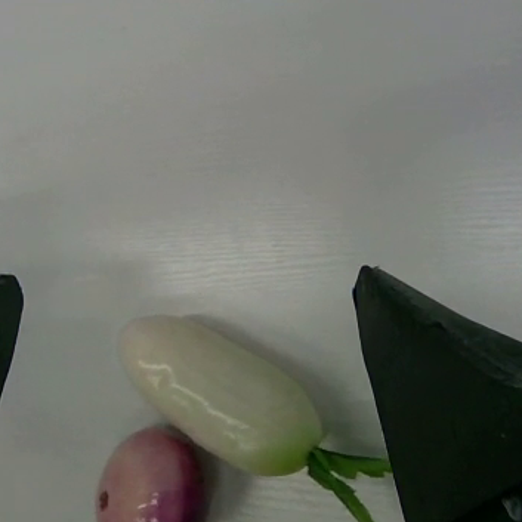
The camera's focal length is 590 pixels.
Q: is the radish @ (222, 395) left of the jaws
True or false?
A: False.
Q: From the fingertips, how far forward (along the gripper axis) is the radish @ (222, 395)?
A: ~4.1 cm.
